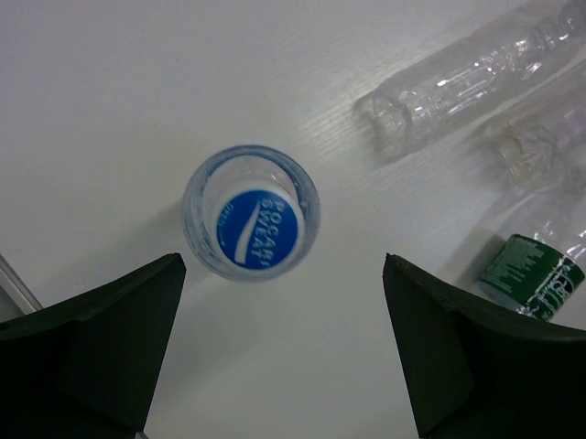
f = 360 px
In this picture, how far from the camera is point 146,365, in inches? Round it. Just the number.
Answer: 5
Determine whether point 387,287 is positioned at a distance of less than 3 inches from the camera.
Answer: Nope.
Range to point 218,168, in inches? Round it. Just the number.
Answer: 6
